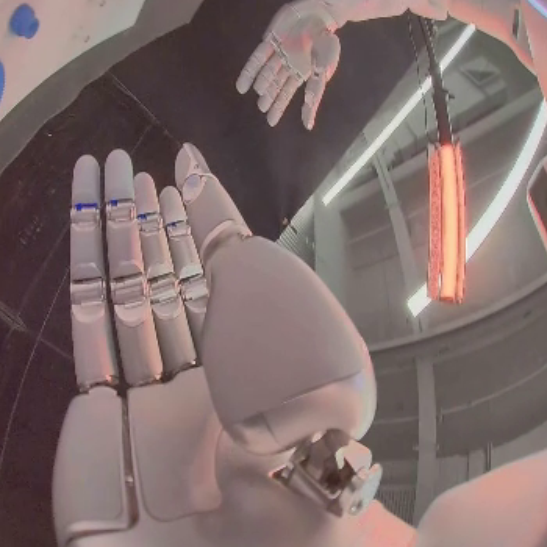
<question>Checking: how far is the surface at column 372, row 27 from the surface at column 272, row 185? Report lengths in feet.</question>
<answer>3.3 feet.</answer>
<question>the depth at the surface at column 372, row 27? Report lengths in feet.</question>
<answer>2.6 feet.</answer>
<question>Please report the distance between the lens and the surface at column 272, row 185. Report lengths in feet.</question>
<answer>4.1 feet.</answer>
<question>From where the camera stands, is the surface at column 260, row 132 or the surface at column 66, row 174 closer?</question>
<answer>The surface at column 66, row 174.</answer>
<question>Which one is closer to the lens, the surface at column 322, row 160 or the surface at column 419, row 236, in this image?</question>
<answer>The surface at column 322, row 160.</answer>
